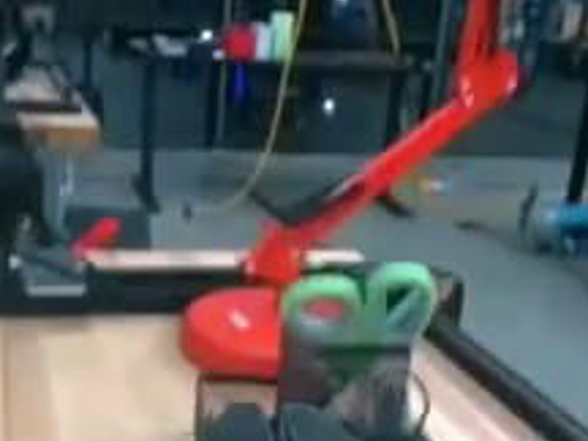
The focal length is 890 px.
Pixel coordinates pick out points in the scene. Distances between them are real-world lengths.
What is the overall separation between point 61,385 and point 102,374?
0.036m

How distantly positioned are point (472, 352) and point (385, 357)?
0.833ft

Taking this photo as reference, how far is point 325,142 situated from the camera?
16.350 ft

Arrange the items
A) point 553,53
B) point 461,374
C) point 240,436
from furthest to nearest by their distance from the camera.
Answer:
point 553,53
point 461,374
point 240,436

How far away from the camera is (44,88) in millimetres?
2043

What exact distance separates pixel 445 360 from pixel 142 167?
150.04 inches

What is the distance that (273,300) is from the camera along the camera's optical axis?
2.430ft

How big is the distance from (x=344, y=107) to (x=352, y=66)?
0.350m

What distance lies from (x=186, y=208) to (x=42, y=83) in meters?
2.110

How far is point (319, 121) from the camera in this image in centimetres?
494.9

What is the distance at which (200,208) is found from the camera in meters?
4.242

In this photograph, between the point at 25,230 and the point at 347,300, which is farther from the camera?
the point at 25,230

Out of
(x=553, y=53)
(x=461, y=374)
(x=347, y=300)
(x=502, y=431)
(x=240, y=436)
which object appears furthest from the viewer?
(x=553, y=53)

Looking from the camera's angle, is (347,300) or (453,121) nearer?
(347,300)

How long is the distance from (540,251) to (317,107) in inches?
56.21

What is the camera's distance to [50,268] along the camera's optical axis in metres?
0.754

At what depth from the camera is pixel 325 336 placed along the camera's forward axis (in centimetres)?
45.6

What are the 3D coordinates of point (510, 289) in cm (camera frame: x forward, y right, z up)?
(375.4, 88.4, -29.2)

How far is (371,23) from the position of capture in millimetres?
4902

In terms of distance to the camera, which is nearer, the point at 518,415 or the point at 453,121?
the point at 518,415

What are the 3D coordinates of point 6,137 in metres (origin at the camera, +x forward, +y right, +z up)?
(0.687, -0.226, 0.065)

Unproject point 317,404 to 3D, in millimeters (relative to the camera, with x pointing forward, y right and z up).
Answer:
(498, 12, -104)

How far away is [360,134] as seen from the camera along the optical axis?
5.020 m
